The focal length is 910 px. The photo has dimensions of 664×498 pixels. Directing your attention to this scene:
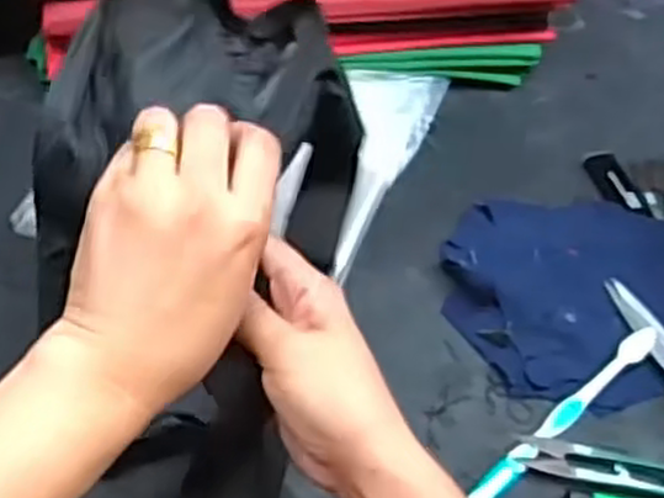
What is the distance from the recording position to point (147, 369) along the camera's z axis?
33.2 cm

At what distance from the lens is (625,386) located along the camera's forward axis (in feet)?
1.928

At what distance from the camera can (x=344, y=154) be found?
0.546 m

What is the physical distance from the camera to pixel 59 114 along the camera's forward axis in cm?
37.7

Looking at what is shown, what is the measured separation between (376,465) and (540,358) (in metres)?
0.250

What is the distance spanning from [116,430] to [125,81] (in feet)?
0.528

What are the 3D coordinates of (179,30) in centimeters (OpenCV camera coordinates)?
(-7.0, -10.0, 41.5)

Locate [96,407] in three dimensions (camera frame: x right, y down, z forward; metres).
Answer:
(-0.085, 0.057, 0.321)

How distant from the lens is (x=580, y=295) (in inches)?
24.30

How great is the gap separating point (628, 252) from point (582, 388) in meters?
0.122

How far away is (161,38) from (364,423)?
7.63 inches

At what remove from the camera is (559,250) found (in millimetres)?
637

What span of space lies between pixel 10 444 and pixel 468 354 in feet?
1.129

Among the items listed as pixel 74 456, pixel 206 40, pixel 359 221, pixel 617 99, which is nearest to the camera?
pixel 74 456

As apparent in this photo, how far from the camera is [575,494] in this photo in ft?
1.730

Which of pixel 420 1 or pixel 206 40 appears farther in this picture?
pixel 420 1

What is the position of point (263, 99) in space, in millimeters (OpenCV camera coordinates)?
(-33, -72, 437)

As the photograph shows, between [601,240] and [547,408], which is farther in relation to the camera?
[601,240]

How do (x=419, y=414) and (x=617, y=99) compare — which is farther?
(x=617, y=99)

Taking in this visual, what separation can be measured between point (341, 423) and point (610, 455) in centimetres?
24.4

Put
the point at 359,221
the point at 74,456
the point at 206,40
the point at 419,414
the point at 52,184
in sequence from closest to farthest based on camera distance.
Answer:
the point at 74,456 < the point at 52,184 < the point at 206,40 < the point at 419,414 < the point at 359,221

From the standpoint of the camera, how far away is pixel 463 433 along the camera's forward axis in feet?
1.808

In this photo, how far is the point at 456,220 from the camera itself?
651 millimetres
